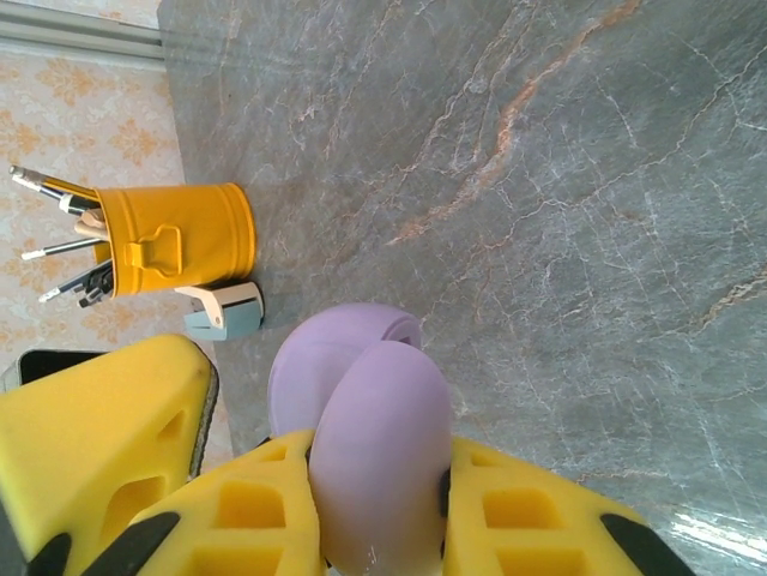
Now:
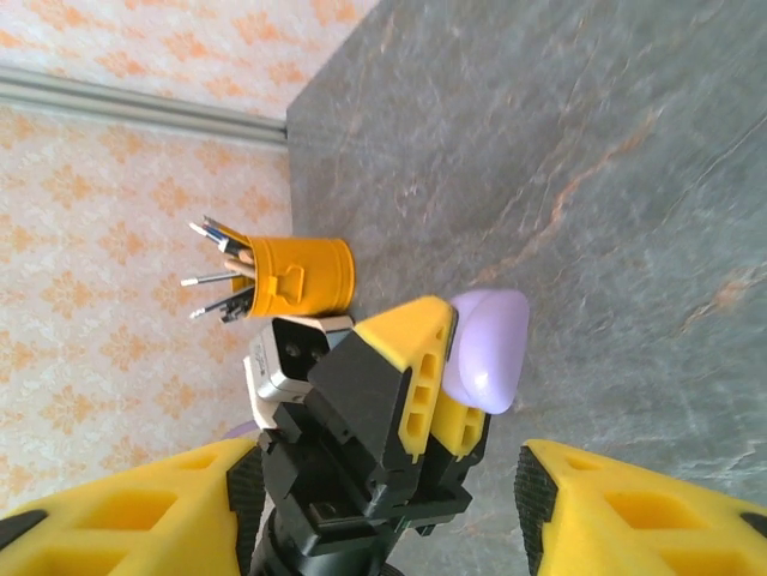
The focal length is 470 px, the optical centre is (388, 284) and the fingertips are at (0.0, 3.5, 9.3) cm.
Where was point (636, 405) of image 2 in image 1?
[628, 425]
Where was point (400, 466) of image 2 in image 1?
out of view
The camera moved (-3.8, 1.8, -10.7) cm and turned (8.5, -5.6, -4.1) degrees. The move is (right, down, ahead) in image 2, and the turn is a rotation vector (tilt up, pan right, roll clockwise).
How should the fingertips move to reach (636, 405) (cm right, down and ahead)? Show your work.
Match in image 1: (628, 425)
Lens distortion: small
Corrected for the turn = (628, 425) rotated by (-8.5, 5.6, 4.1) degrees = (692, 538)
Disparity in y = 538 − 405 = 133 px
Pixels from centre = 538 − 284 = 254 px
Depth = (focal length × move down − pixels from centre × move ahead) ÷ disparity = (470 × 1.8 − 254 × (-10.7)) ÷ 133 = (846 − (-2717.8)) ÷ 133 = 3563.8 ÷ 133 = 26.8 cm
Right of the camera ≈ 14.3 cm
Down from the camera ≈ 7.0 cm
From the fingertips = (right, down, depth) − fingertips = (14.3, 7.0, 26.8) − (0.0, 3.5, 9.3) = (14.3, 3.5, 17.5) cm
Between the fingers? no
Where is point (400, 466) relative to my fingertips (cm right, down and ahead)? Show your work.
Match in image 1: out of view, so can't triangulate
Depth ≈ 18.0 cm
Right of the camera = (x − centre x) × depth ÷ focal length = (400 − 388) × 18.0 ÷ 470 = 0.5 cm
Down from the camera = (y − centre y) × depth ÷ focal length = (466 − 284) × 18.0 ÷ 470 = 7.0 cm
From the fingertips = (right, down, depth) − fingertips = (0.5, 7.0, 18.0) − (0.0, 3.5, 9.3) = (0.5, 3.5, 8.7) cm
Between the fingers? no
